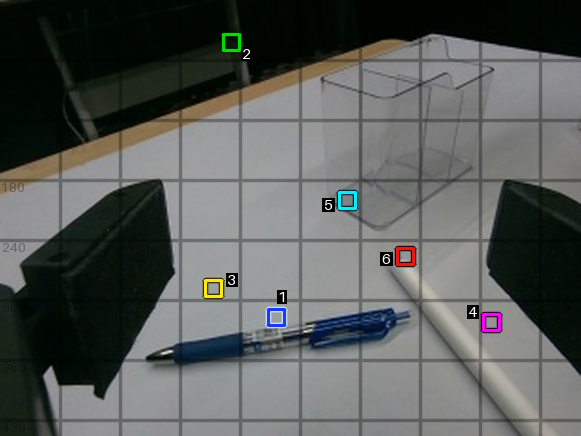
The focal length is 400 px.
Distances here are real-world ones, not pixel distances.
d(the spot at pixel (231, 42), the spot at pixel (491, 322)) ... 79.3 inches
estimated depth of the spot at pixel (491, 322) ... 8.7 inches
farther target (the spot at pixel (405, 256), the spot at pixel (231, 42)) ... The spot at pixel (231, 42)
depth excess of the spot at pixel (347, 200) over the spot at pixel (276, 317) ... 2.5 inches
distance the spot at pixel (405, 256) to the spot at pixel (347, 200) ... 2.6 inches
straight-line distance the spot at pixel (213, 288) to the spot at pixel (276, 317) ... 2.0 inches
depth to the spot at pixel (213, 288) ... 10.5 inches
